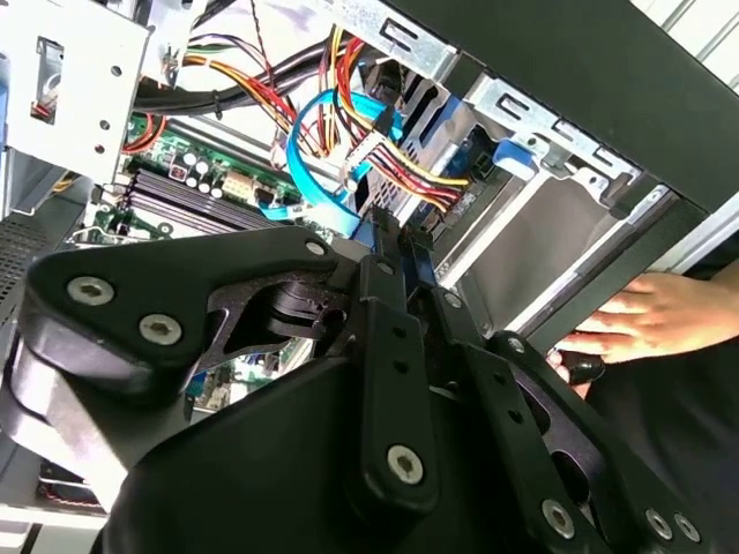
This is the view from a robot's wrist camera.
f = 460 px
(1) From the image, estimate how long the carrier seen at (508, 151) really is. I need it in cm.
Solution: 1.9 centimeters
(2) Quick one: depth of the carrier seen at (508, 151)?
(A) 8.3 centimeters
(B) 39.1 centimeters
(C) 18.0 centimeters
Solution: (C)
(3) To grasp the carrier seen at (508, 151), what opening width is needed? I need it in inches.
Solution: 0.4 inches
